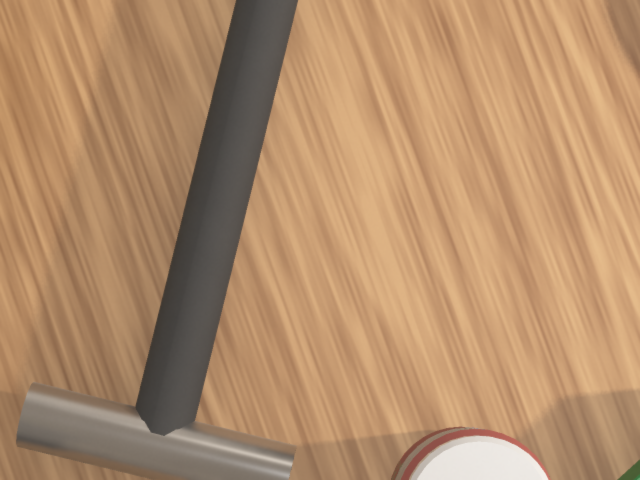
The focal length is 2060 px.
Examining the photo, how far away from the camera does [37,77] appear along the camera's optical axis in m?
0.860

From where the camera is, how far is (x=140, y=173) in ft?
2.813

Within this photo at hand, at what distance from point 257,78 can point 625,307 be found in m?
0.179

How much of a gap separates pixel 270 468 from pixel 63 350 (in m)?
0.102

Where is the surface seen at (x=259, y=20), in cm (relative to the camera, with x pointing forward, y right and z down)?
(83.7, -2.5, -8.9)

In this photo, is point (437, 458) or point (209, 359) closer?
point (437, 458)

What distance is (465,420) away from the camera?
0.849m

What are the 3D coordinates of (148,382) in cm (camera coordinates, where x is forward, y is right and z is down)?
(82.9, -6.9, 5.7)

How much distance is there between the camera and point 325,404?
85.0 centimetres

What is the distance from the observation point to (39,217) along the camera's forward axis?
856 millimetres

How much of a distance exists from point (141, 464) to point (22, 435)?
49mm

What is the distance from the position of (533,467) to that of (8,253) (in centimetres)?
24.5

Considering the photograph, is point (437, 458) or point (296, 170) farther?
point (296, 170)

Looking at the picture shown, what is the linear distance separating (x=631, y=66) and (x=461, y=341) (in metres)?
0.135

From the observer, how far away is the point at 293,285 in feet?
2.801

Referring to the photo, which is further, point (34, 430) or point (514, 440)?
point (34, 430)

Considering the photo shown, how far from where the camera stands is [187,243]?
83.1 cm

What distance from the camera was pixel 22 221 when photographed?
85.6cm

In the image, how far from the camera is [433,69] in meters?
0.861

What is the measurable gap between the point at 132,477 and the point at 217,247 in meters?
0.102

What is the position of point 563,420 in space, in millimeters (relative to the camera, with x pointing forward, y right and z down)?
(849, 100, 74)
